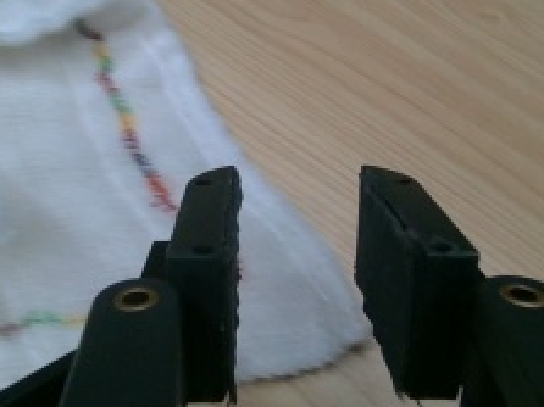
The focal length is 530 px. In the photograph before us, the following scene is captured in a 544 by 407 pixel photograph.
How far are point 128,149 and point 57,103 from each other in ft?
0.10

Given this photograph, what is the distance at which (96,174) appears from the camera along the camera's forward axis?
168 millimetres

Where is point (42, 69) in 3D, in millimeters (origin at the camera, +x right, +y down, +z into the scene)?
(-82, -48, 183)

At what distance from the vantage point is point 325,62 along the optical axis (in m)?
0.21

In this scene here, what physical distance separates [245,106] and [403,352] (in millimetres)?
133

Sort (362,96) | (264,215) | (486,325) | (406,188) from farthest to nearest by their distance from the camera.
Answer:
(362,96) > (264,215) > (406,188) > (486,325)

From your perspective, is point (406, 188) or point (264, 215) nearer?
point (406, 188)

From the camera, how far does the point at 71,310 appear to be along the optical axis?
14.8cm

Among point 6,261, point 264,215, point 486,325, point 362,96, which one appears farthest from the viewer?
point 362,96

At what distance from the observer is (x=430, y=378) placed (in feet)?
0.26

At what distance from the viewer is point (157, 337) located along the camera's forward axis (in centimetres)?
6.2

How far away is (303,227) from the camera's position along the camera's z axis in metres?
0.17

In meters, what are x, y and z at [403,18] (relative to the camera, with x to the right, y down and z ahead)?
(0.058, -0.082, 0.230)

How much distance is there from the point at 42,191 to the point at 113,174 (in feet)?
0.07

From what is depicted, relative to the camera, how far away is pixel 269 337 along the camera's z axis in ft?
0.50

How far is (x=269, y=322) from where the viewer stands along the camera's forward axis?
0.510 ft

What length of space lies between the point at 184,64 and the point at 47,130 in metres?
0.06

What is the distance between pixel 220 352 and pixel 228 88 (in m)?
0.14

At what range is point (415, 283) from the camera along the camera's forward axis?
7.4 centimetres

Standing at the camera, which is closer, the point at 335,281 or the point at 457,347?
the point at 457,347

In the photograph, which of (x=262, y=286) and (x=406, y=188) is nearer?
(x=406, y=188)

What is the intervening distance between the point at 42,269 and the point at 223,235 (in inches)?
3.71

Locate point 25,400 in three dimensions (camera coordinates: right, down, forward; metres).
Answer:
(-0.028, 0.023, 0.061)
